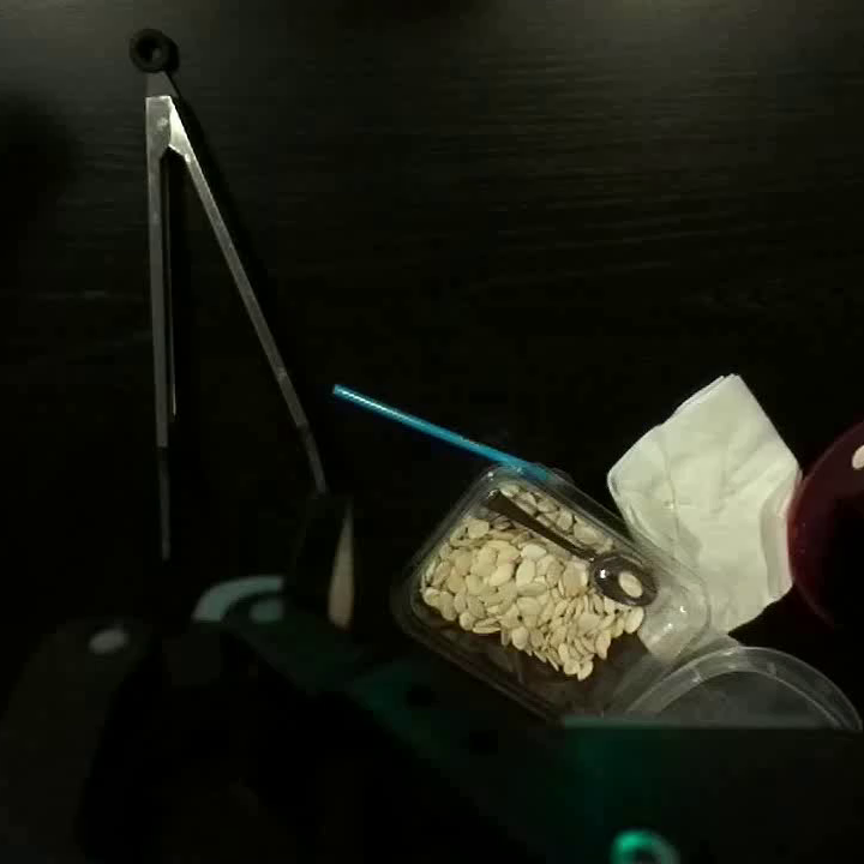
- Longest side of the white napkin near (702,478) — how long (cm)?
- About 14.9cm.
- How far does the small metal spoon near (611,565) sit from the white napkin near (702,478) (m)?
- That's roughly 0.086m.
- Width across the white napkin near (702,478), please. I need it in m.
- It measures about 0.106m.
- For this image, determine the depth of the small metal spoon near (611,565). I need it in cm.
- Approximately 60.4cm.
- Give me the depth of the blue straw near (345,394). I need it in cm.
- Its depth is about 58.8cm.
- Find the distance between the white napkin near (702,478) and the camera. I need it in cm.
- Its depth is about 59.7cm.
